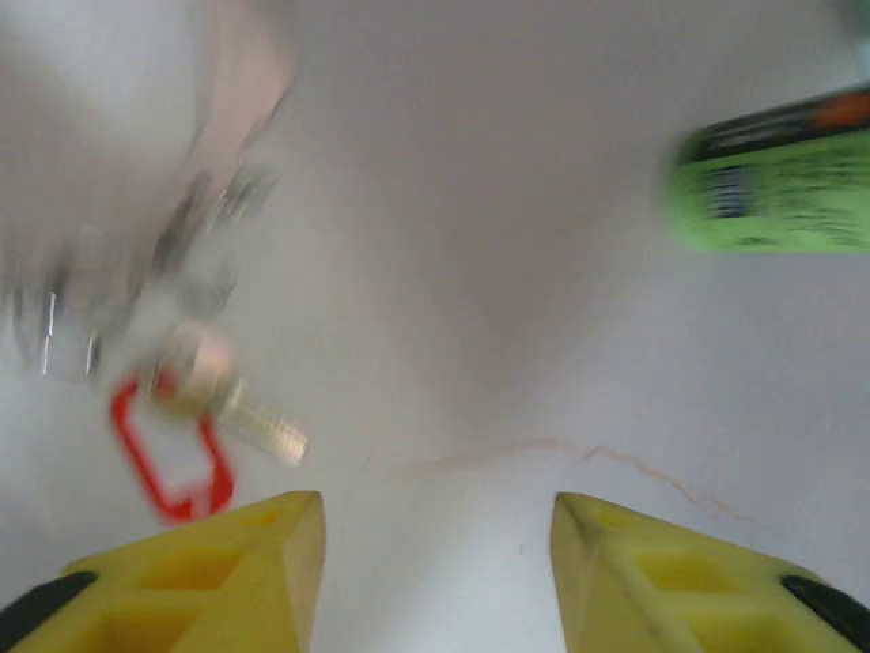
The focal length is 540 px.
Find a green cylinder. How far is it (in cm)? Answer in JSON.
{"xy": [774, 184], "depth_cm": 16.5}
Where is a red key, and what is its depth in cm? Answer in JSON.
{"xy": [171, 460], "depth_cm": 15.4}
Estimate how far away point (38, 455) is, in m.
0.141
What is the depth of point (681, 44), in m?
0.202
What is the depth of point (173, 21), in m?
0.140
